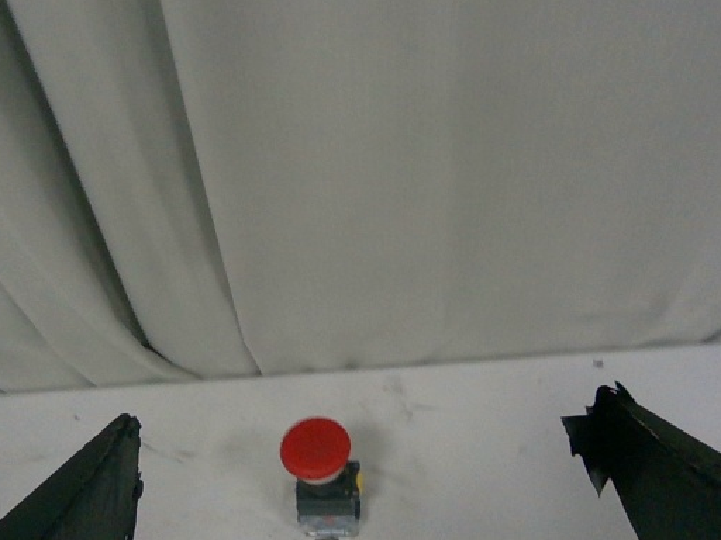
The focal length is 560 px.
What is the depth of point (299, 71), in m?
0.246
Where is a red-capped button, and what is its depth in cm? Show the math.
Position in the image: (317, 442)
Edges: (280, 450), (349, 450)
Size in the image = 349 − 280 = 69 px
True size ≈ 3.6 cm
Distance from the camera = focal length × true size ÷ size in the image = 560 × 3.6 ÷ 69 = 29.2 cm
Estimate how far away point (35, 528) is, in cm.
7.1
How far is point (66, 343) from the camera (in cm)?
39.4
